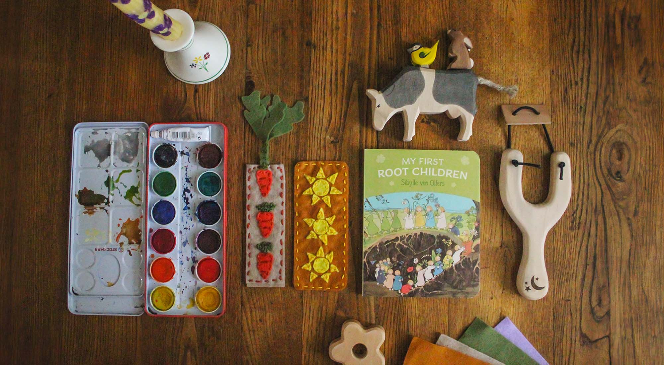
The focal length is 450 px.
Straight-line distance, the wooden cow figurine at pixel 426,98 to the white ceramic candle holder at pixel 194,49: 25 cm.
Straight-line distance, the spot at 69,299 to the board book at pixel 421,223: 41 cm.
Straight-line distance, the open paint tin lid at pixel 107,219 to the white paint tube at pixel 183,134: 14 cm.
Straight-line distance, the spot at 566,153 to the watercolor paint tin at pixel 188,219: 43 cm.
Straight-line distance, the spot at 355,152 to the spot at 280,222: 12 cm.
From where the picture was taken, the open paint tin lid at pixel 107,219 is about 51 cm away.
